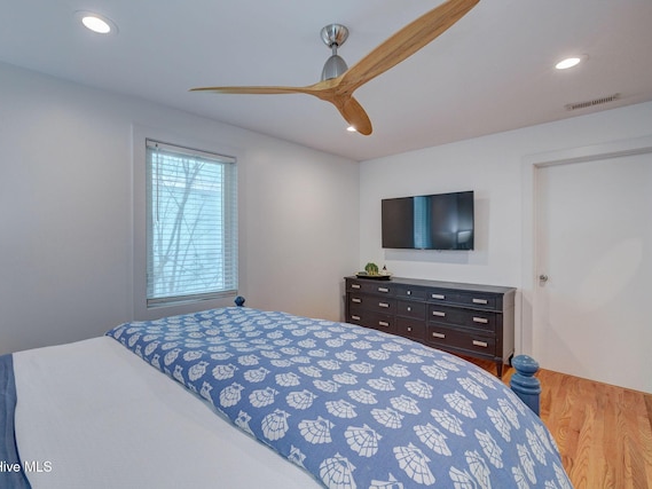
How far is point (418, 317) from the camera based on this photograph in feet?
11.1

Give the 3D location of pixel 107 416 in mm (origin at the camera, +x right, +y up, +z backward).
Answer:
(-705, -553, -951)

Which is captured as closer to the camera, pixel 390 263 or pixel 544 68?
pixel 544 68

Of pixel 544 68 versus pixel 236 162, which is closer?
pixel 544 68

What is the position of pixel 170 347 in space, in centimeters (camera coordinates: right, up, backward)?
(-72, -48, -138)

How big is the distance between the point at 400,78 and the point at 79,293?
2.77 m

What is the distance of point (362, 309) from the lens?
387 centimetres

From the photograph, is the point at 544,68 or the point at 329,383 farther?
the point at 544,68

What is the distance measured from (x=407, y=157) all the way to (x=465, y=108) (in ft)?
4.45

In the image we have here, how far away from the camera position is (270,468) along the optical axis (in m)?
0.77

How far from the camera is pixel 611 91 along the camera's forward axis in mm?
2443

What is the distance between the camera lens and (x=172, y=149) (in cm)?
261

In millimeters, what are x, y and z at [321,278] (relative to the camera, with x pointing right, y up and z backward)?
(-67, -441, -3913)

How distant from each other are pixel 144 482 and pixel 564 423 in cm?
276

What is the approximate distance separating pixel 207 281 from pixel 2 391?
1.78 meters

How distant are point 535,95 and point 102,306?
375cm

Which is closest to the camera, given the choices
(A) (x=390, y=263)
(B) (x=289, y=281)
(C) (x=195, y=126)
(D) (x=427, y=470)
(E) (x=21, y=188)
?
(D) (x=427, y=470)

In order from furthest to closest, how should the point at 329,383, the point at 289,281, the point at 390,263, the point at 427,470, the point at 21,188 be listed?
the point at 390,263, the point at 289,281, the point at 21,188, the point at 329,383, the point at 427,470

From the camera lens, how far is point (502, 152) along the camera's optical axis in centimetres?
335

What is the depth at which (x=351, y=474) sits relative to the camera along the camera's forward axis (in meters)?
0.71

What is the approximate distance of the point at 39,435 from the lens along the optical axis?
852mm

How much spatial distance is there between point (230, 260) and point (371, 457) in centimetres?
256

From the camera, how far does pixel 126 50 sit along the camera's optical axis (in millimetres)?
1793
